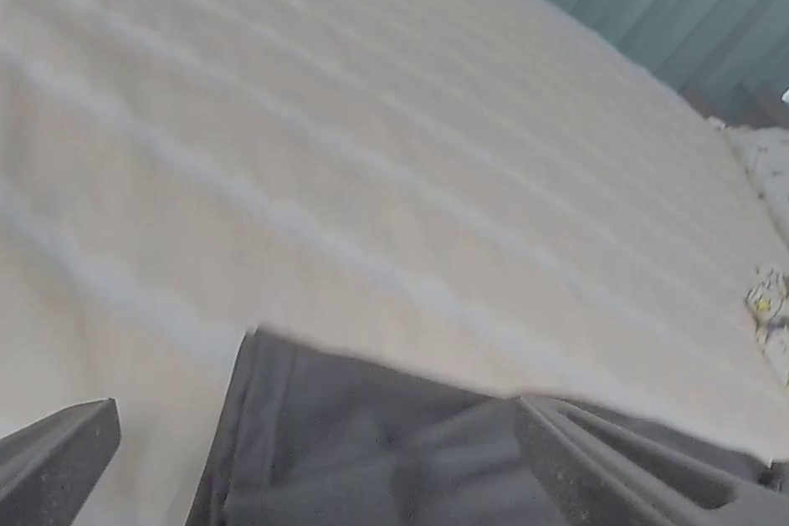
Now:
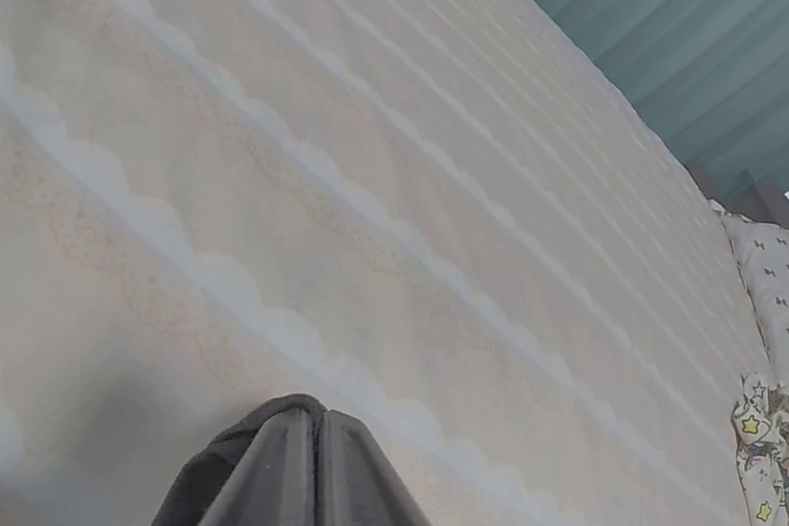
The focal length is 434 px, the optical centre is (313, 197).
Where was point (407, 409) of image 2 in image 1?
[427, 282]
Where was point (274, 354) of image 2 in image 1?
[333, 254]
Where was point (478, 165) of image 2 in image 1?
[457, 121]
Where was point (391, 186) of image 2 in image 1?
[390, 145]
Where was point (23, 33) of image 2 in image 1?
[123, 88]
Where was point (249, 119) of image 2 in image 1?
[284, 117]
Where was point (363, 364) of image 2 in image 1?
[392, 256]
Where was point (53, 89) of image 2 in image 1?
[157, 120]
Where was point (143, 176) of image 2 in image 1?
[229, 163]
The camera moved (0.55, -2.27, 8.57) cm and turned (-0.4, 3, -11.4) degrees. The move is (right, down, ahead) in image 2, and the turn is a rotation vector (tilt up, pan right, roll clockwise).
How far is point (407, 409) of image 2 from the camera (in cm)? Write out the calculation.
Match in image 1: (427, 282)
Lens distortion: too large to triangulate
Estimated depth ~ 14.9 cm
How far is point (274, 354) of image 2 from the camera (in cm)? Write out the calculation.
Match in image 1: (333, 254)
Lens distortion: small
Corrected for the turn = (333, 254) rotated by (0.4, -3, 11.4) degrees = (299, 251)
Disparity in y = 251 - 354 = -103 px
Pixels from centre = 251 - 197 = 54 px
Depth = (focal length * move down - pixels from centre * move ahead) / disparity = (434 * (-2.27) - 54 * 8.57) / (-103) = (-985.18 - 462.78) / (-103) = -1447.96 / (-103) = 14.1 cm
